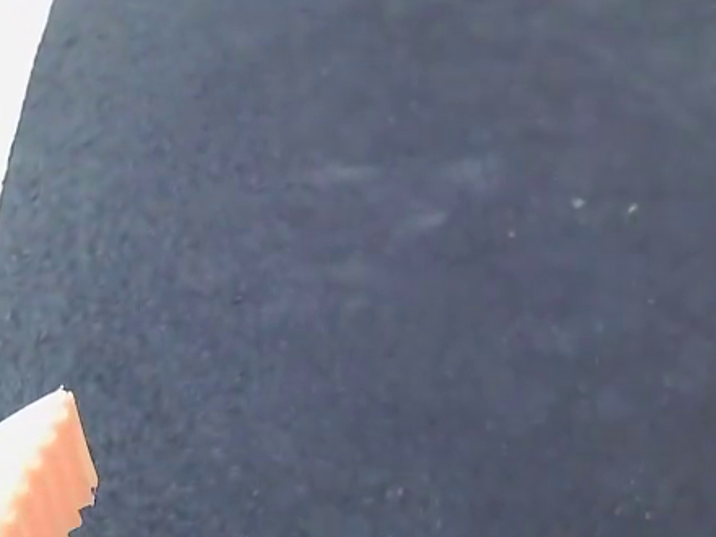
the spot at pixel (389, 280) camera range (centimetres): 39.5
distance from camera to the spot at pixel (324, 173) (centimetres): 42.3
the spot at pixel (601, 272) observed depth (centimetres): 39.0
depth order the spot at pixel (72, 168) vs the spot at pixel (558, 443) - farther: spot at pixel (72, 168)
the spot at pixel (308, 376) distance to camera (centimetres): 37.7
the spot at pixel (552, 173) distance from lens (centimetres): 41.5
